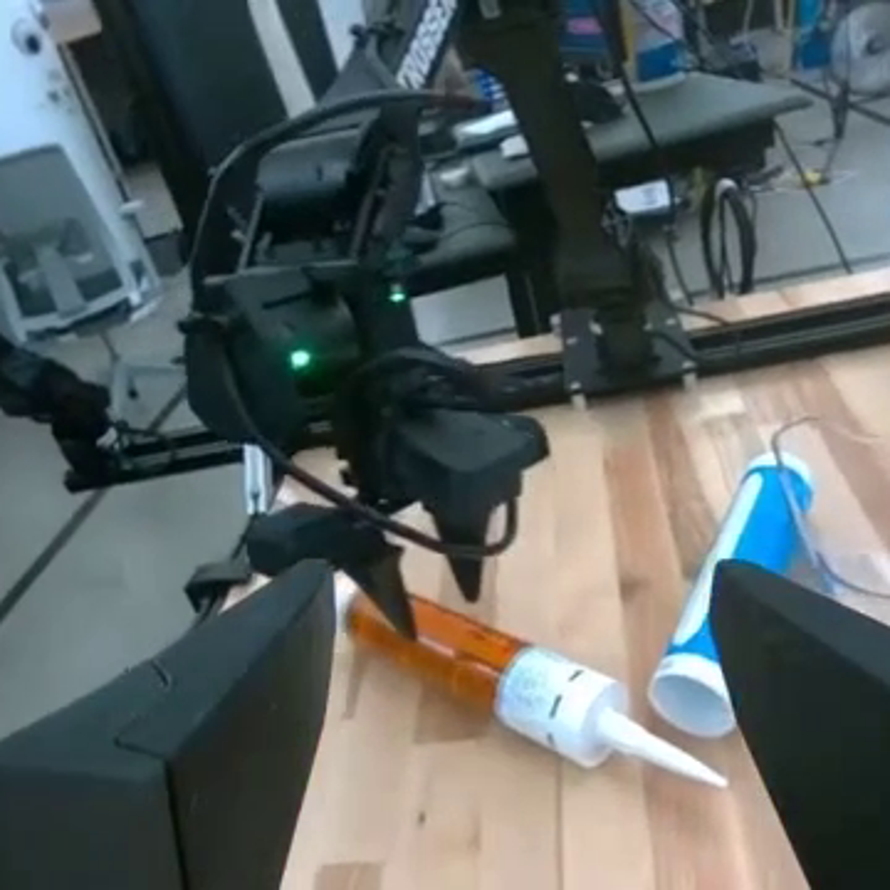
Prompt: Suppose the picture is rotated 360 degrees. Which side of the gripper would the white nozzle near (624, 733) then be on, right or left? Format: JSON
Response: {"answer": "right"}

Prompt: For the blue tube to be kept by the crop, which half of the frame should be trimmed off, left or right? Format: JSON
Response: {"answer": "left"}

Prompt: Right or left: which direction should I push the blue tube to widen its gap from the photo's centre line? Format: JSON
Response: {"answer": "right"}

